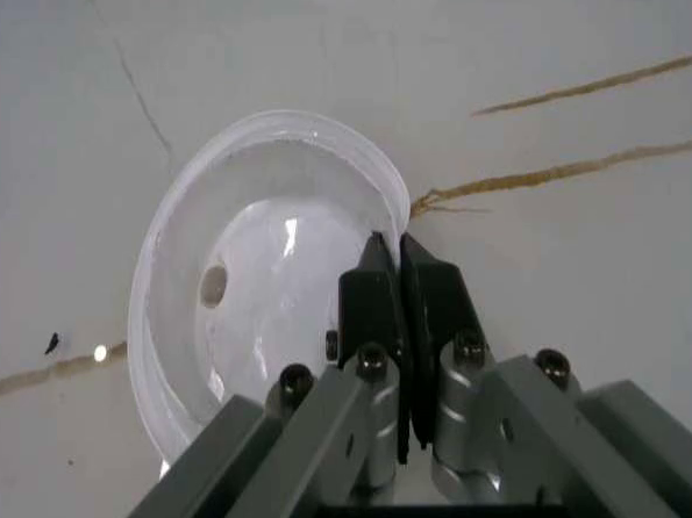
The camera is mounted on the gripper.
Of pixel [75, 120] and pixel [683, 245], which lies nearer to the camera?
pixel [683, 245]
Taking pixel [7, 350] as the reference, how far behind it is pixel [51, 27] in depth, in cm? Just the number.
7.3
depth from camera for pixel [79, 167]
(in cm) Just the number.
16.9
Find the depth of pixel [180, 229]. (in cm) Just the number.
13.7
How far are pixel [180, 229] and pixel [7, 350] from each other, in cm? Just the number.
7.3
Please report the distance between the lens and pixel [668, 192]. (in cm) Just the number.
13.1
